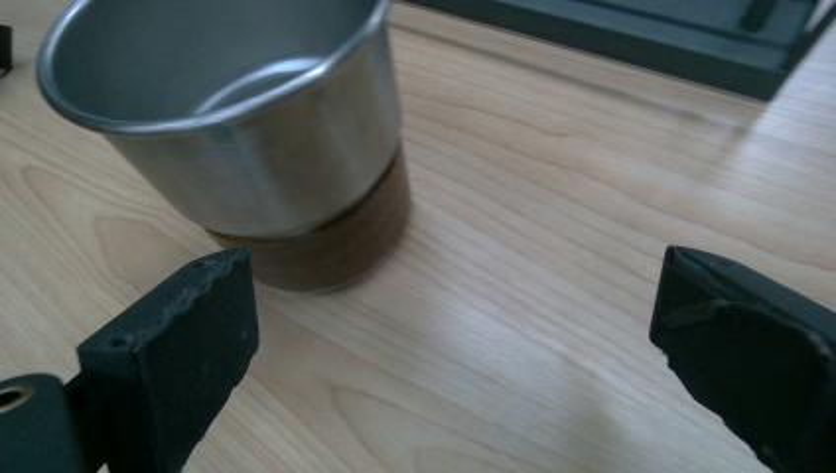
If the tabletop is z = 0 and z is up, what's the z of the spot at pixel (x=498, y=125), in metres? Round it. 0.00
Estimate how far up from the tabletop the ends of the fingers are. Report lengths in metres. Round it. 0.03
